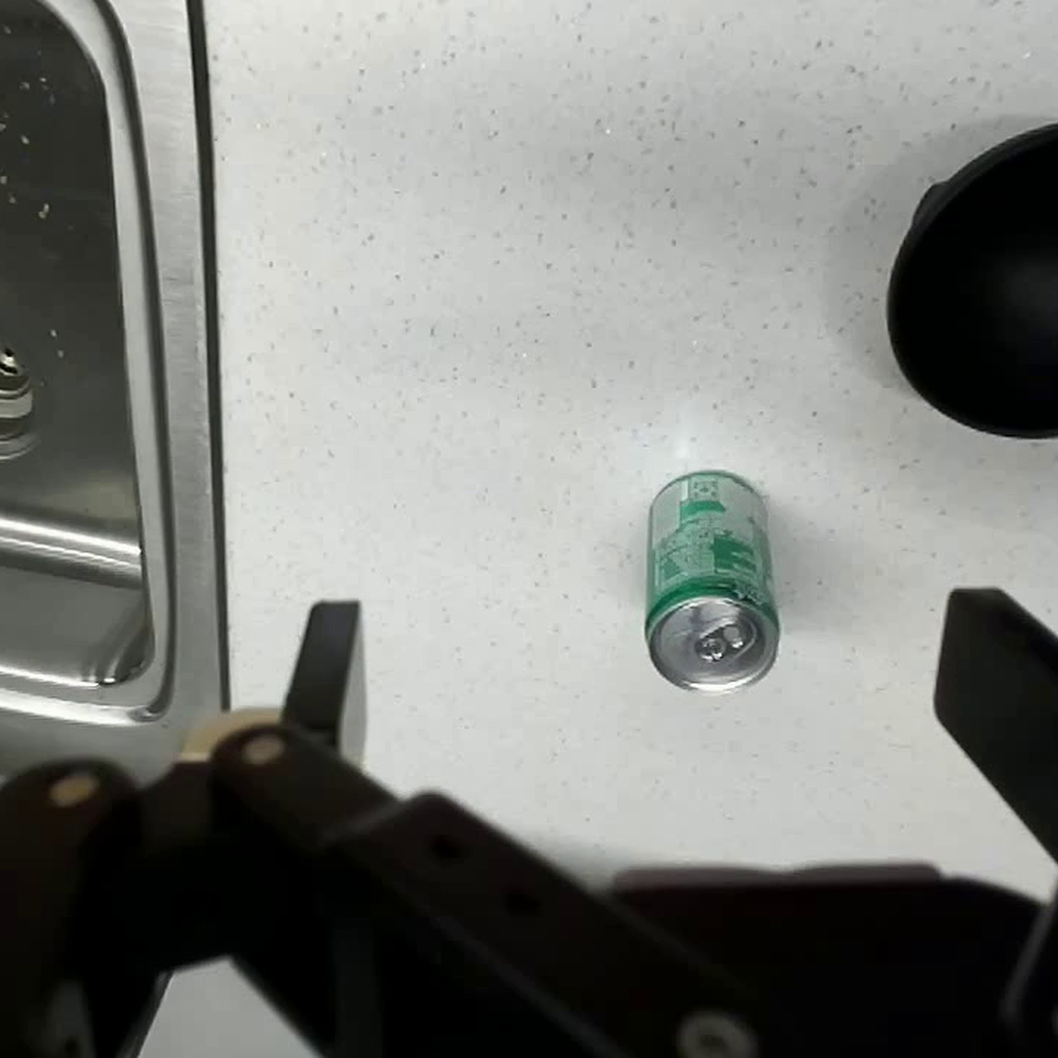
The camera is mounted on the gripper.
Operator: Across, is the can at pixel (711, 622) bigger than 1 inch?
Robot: Yes.
